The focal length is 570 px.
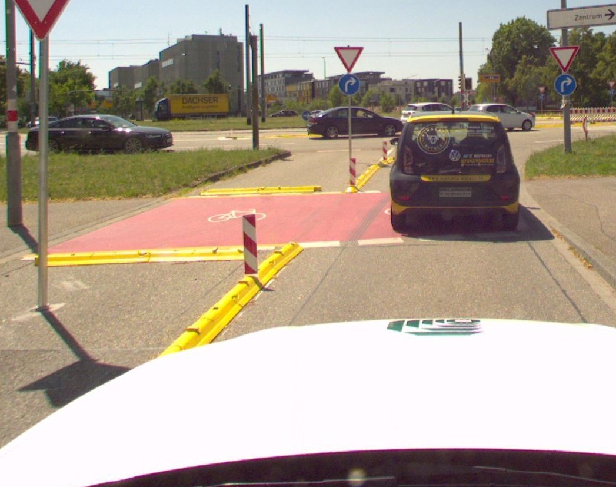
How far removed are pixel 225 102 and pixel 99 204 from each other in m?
68.5

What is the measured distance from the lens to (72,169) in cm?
1490

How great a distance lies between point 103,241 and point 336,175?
21.1ft

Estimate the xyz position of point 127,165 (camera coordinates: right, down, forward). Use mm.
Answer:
(-4417, -2074, 15705)

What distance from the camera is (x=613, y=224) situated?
6.47 m

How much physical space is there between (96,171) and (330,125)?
13385mm

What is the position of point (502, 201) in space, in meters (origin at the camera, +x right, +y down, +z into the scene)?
(2.21, -0.44, 6.26)

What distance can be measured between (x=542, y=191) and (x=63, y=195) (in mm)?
8483

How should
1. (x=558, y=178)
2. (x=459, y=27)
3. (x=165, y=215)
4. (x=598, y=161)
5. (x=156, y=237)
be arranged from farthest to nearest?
(x=459, y=27), (x=598, y=161), (x=558, y=178), (x=165, y=215), (x=156, y=237)

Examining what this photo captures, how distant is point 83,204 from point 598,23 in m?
12.7

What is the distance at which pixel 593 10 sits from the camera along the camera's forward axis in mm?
13451

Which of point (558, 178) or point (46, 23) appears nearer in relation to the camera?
point (46, 23)

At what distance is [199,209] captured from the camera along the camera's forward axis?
30.8 feet

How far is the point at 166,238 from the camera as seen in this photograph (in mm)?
7321

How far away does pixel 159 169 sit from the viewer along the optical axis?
45.9 ft

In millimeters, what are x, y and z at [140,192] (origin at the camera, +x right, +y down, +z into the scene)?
(-2864, -984, 11101)

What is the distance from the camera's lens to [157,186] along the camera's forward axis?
11345 millimetres

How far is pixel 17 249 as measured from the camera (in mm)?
7277

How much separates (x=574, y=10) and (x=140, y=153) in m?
14.0

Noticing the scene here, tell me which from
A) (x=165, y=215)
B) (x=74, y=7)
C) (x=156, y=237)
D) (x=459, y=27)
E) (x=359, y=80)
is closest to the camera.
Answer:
(x=74, y=7)

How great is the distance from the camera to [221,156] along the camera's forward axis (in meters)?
16.6

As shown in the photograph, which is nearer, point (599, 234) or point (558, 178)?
point (599, 234)
